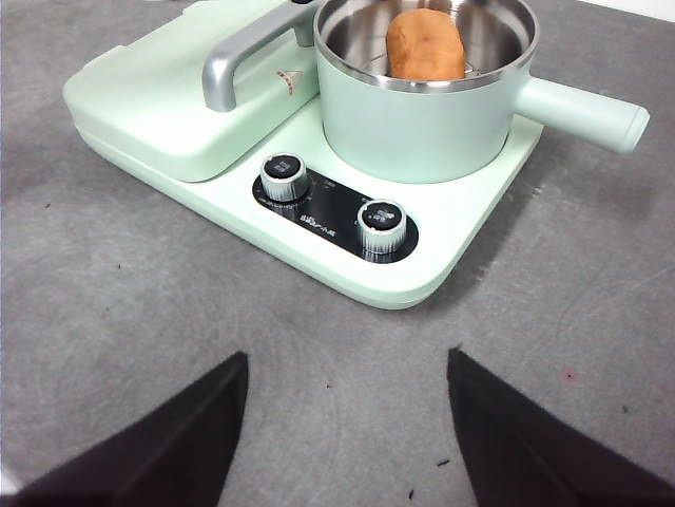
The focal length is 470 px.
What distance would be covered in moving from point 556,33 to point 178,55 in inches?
17.70

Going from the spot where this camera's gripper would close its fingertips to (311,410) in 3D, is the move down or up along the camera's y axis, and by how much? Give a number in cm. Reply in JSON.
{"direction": "down", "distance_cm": 7.3}

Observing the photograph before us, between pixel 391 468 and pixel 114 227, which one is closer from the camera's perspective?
pixel 391 468

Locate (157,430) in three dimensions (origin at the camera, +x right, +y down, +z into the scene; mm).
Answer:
(-33, 31, 83)

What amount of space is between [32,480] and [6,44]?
0.566m

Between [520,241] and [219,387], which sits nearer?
[219,387]

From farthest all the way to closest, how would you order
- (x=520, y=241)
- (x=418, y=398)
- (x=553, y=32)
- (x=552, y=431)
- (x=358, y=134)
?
(x=553, y=32)
(x=520, y=241)
(x=358, y=134)
(x=418, y=398)
(x=552, y=431)

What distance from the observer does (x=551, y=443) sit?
3.07 inches

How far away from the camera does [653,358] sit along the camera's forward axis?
1.070ft

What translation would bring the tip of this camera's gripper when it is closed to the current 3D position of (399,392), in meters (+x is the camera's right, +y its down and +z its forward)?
(0.034, 0.064, 0.193)

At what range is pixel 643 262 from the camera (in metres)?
0.375

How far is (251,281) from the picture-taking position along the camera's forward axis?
37.3cm

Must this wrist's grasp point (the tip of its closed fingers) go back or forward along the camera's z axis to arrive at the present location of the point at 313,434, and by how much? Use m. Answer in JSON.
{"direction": "forward", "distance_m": 0.178}

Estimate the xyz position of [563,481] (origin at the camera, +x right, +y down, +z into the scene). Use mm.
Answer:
(31, 33, 68)

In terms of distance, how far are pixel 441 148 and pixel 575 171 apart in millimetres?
180

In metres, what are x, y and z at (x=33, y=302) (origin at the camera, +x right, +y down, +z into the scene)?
(-0.240, 0.039, 0.367)

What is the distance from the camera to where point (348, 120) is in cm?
34.0

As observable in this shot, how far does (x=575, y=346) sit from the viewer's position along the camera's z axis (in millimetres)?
333

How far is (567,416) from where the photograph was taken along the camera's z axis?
30.4cm

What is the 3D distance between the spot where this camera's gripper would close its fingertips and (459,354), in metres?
0.028

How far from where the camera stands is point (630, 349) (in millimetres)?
331

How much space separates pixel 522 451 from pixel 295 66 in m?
0.376

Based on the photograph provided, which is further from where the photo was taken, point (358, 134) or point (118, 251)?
point (118, 251)

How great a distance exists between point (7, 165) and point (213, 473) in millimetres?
491

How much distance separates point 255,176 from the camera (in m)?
0.364

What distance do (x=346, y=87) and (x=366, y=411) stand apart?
21.4 centimetres

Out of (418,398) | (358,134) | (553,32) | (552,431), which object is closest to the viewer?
(552,431)
